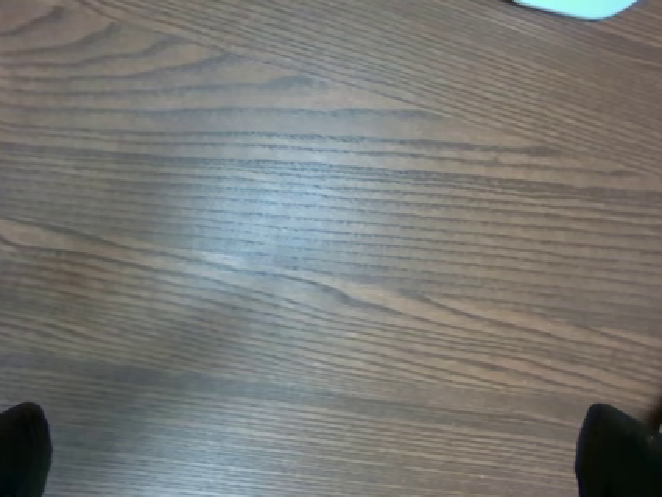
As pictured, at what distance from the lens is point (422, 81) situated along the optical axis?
1.112 ft

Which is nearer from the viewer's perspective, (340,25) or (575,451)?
(575,451)

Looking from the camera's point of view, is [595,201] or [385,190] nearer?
[385,190]

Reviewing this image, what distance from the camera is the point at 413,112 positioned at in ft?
1.107

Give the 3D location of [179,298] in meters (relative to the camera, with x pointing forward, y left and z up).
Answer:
(0.293, 0.089, -0.029)

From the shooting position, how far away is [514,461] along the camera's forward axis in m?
0.363

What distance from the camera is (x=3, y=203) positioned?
26.5 centimetres

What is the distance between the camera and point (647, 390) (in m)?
0.398

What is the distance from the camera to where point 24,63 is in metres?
0.267

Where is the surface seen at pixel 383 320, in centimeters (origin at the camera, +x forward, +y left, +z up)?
(33.2, -3.4, -4.7)

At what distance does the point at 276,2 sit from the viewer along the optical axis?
309mm

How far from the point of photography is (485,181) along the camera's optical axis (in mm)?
354

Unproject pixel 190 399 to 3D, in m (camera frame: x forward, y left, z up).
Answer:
(0.296, 0.084, -0.090)

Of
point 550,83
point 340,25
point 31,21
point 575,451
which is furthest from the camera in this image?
point 550,83

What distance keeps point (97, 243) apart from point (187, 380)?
0.095 m

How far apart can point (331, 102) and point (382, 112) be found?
0.035m

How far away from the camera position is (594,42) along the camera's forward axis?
38.0cm

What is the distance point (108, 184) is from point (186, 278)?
69 mm

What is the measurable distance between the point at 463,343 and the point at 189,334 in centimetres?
18.3

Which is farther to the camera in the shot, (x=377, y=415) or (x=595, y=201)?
(x=595, y=201)

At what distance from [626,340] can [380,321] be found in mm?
202

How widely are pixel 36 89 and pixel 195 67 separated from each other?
88 millimetres

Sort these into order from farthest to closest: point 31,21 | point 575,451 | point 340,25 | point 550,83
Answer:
point 550,83, point 340,25, point 31,21, point 575,451
